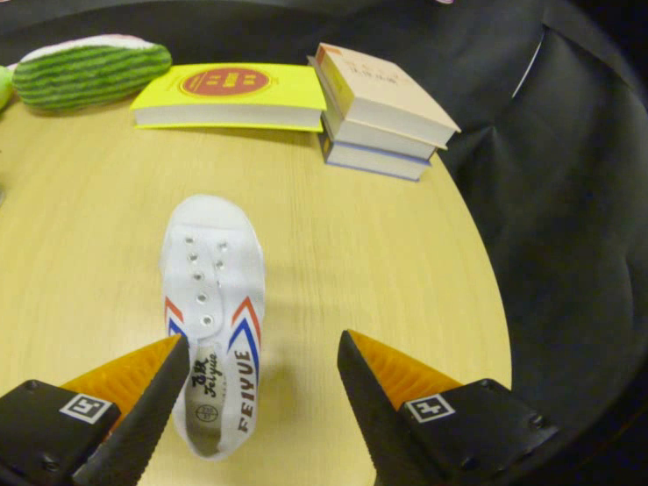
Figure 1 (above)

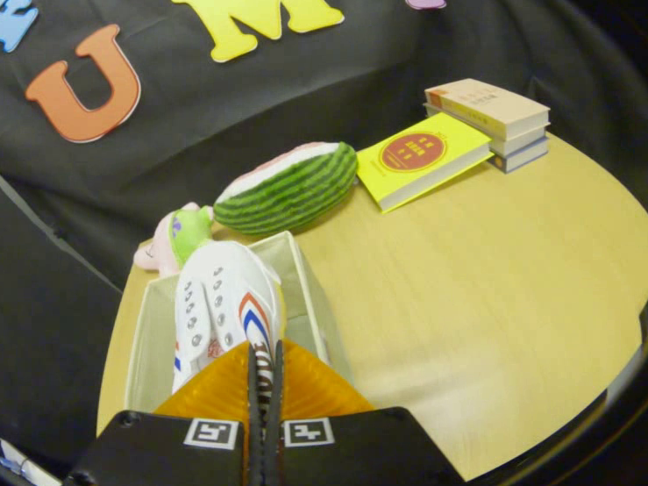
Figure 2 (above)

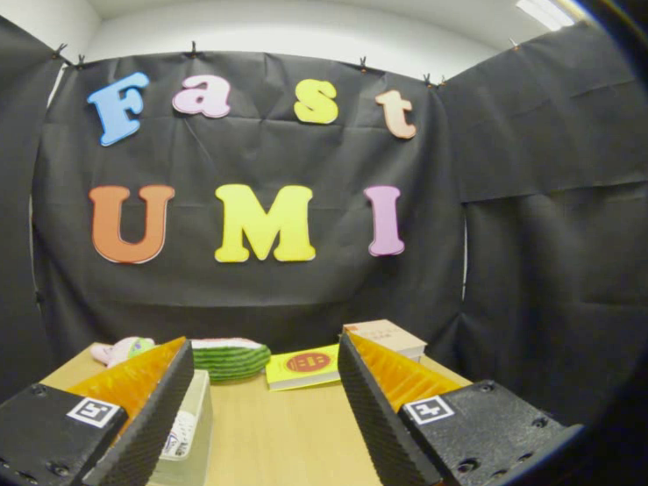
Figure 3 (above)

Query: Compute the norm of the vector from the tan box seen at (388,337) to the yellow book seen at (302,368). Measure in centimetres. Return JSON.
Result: {"answer_cm": 29.0}
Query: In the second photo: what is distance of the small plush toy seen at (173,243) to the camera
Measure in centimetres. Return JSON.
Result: {"answer_cm": 48.0}
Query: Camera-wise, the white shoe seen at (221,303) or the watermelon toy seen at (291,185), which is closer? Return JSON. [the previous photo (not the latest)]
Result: {"answer": "white shoe"}
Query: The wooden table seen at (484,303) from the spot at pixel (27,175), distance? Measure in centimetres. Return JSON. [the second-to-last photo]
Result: {"answer_cm": 117.4}
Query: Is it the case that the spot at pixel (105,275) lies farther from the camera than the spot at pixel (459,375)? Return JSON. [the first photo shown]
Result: {"answer": false}
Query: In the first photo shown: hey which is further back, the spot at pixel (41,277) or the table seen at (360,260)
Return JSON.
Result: {"answer": "table seen at (360,260)"}
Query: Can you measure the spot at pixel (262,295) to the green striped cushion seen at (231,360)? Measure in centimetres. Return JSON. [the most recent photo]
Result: {"answer_cm": 35.4}
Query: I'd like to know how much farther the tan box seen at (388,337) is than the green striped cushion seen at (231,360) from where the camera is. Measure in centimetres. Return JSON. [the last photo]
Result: {"answer_cm": 19.1}
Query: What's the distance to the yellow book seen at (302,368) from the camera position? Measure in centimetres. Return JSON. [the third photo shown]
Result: {"answer_cm": 75.7}
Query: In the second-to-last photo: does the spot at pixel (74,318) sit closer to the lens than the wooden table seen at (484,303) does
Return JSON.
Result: {"answer": false}
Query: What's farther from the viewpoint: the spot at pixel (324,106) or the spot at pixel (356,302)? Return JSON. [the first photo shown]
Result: {"answer": "spot at pixel (324,106)"}
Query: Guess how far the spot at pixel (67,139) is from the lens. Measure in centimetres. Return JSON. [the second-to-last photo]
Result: {"answer_cm": 47.4}
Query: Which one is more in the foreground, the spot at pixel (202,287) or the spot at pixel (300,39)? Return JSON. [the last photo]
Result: {"answer": "spot at pixel (202,287)"}
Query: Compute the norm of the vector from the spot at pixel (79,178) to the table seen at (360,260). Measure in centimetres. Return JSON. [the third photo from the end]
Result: {"answer_cm": 35.5}
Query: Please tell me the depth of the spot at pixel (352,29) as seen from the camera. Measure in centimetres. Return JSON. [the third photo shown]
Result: {"answer_cm": 125.3}
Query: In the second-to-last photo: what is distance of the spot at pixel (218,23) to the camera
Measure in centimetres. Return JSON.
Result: {"answer_cm": 44.0}
